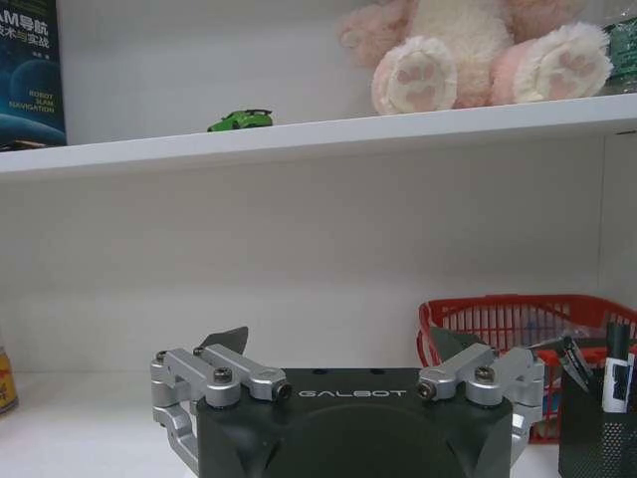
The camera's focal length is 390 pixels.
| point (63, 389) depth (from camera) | 24 in. |
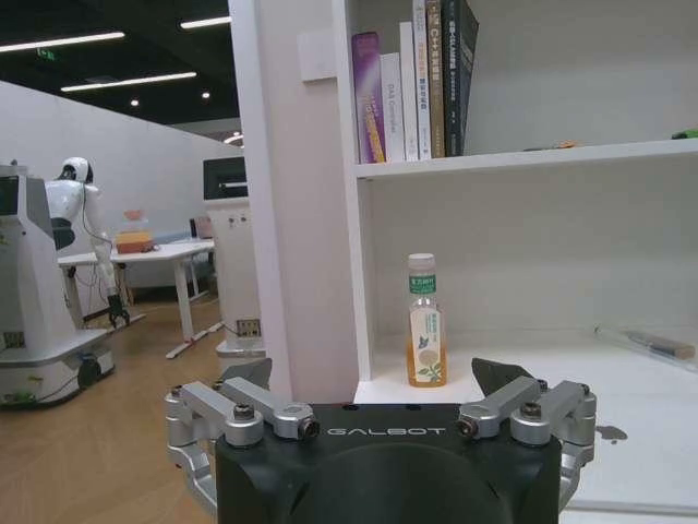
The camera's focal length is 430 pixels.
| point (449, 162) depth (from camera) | 25 in. |
